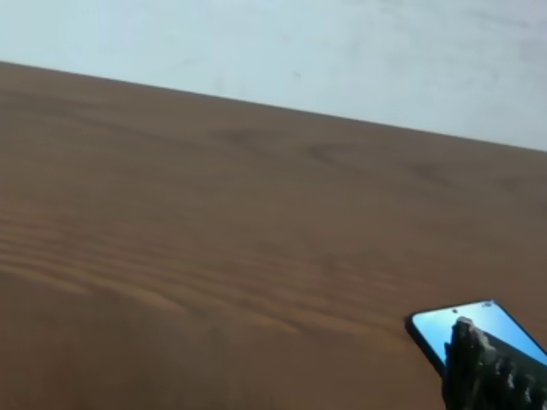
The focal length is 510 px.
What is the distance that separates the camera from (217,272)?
353 mm

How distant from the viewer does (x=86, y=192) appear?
39.8cm

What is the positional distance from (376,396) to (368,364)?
0.89 inches

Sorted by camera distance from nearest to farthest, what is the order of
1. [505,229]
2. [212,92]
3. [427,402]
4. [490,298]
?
[427,402], [490,298], [505,229], [212,92]

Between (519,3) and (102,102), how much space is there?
0.455m

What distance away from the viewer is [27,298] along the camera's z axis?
11.74 inches

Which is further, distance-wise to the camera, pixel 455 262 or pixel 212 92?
pixel 212 92

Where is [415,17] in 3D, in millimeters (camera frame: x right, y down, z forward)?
(150, -201, 554)

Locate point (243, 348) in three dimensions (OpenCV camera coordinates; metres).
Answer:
(-0.019, 0.085, 0.305)

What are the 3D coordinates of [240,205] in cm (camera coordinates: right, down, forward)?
(-2.9, 0.0, 42.5)

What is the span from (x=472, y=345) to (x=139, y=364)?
0.728ft

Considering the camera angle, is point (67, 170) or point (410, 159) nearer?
point (67, 170)

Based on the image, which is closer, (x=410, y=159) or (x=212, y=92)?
(x=410, y=159)

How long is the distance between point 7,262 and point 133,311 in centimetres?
9.4

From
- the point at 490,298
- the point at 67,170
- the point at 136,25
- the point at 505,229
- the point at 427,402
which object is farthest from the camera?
the point at 136,25

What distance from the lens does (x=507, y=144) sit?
0.637 metres

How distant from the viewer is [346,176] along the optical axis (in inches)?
19.56

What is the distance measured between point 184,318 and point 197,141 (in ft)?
0.763

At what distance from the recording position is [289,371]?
0.975ft

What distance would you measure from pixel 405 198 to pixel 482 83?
8.10 inches

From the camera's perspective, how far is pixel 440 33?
564 mm

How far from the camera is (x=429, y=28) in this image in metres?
0.561

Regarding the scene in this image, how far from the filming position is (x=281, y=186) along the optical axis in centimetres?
46.1
